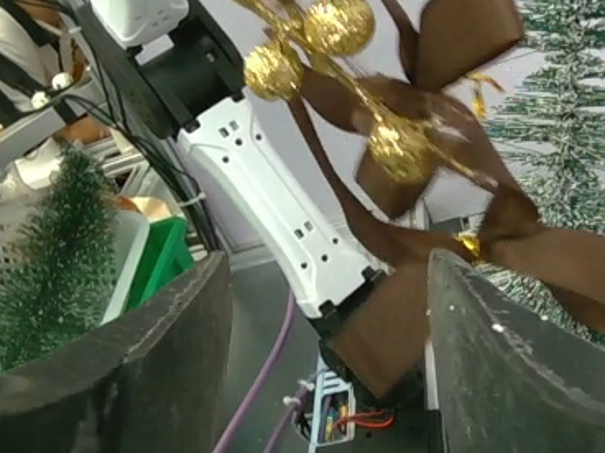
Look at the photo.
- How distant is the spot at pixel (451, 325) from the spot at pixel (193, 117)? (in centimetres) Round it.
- 43 cm
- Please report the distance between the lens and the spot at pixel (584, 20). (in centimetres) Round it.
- 26 cm
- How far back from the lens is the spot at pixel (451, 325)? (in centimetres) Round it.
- 13 cm
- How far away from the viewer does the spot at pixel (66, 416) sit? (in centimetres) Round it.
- 7 cm
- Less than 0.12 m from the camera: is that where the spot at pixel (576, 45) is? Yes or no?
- No
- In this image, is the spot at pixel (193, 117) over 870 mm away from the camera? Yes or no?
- No
